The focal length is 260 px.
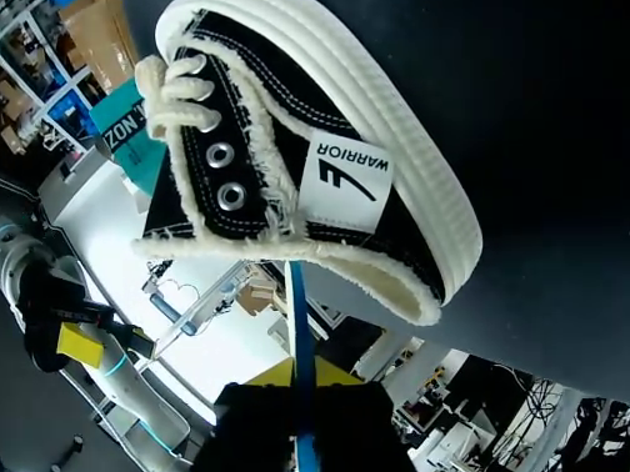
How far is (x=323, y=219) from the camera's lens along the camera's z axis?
99mm

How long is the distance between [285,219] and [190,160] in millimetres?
44

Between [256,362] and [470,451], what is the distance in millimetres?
4415

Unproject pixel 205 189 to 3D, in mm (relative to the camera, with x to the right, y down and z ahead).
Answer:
(-40, -18, 90)

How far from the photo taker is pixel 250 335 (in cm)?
306.9

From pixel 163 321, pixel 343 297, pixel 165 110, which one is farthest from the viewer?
pixel 163 321

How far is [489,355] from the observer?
18.2cm

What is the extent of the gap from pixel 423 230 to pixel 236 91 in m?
0.098

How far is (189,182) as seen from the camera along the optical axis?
89mm

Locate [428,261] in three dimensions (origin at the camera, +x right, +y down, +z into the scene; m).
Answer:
(0.052, 0.011, 0.113)

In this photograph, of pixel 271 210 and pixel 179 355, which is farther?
pixel 179 355

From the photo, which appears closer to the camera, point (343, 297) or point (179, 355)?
point (343, 297)

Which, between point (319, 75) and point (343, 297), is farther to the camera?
point (343, 297)

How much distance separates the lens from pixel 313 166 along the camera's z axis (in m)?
0.094

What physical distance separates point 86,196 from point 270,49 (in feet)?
11.691

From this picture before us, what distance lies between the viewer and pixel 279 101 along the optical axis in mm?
96

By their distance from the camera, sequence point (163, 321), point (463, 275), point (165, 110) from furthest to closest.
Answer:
point (163, 321) → point (463, 275) → point (165, 110)

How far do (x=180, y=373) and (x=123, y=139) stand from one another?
3241 millimetres

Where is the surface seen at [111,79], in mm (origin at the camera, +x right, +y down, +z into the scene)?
(-657, -549, 559)

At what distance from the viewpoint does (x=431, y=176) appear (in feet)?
0.348

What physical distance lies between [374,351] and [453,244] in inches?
61.72

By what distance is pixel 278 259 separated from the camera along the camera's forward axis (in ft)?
0.328

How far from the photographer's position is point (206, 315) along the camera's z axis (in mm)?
1647
